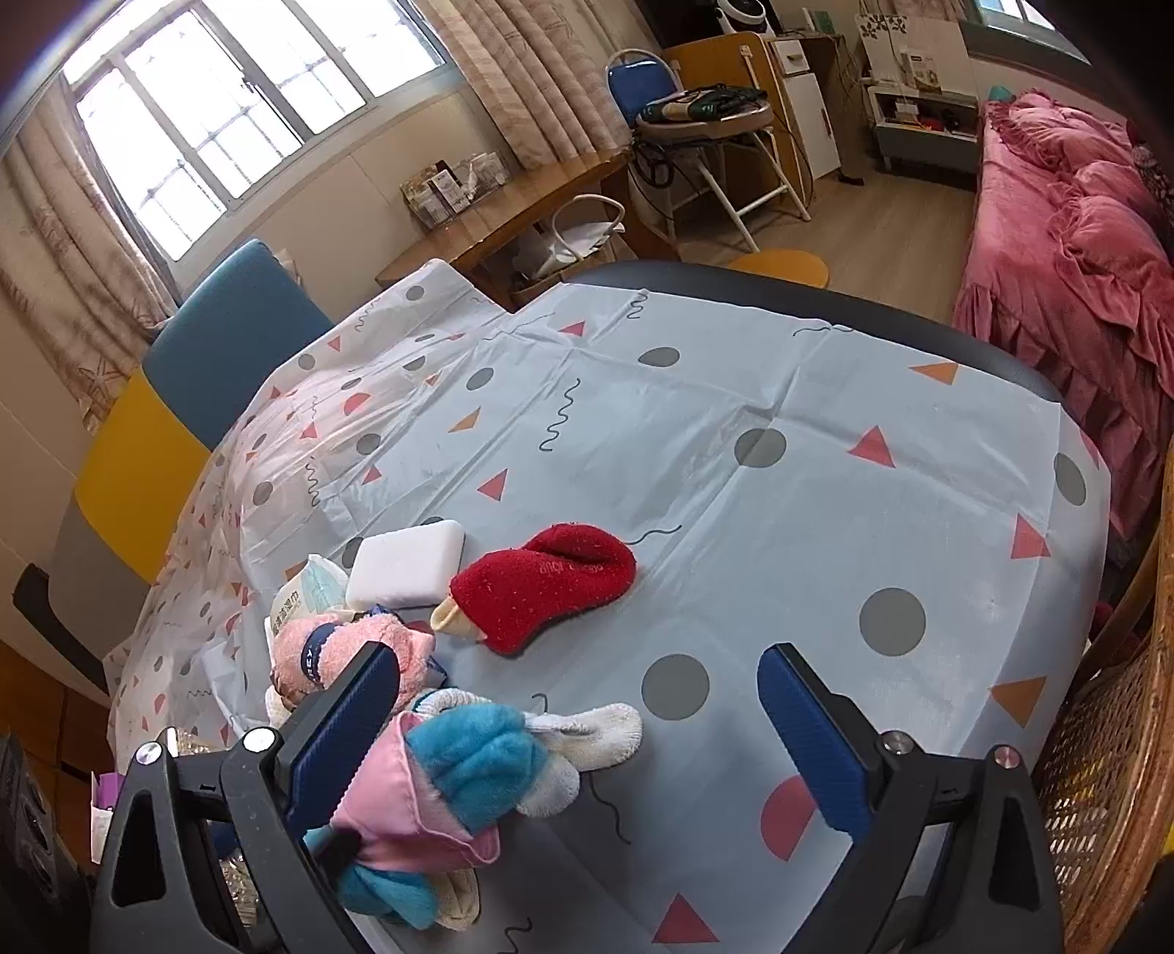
In this photo, which edge of the red sock at <572, 568> faces toward the pink fluffy towel roll at <312, 650>: right or left?
=> Left.
To close the gap between the pink fluffy towel roll at <312, 650> and the red sock at <572, 568> by moving only the pink fluffy towel roll at <312, 650>, which way should the arm slide it in the image, right or left?
=> Right.
